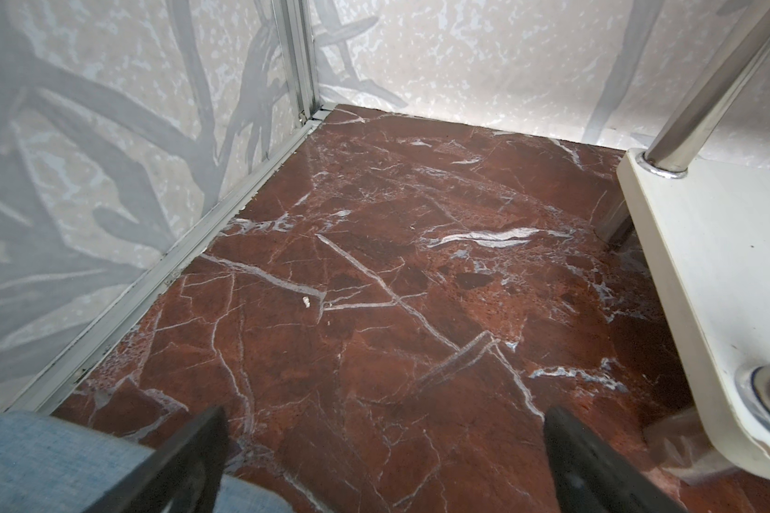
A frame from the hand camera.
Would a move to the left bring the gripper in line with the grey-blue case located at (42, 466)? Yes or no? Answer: Yes.
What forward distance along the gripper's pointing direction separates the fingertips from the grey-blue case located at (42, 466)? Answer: 1.3cm.
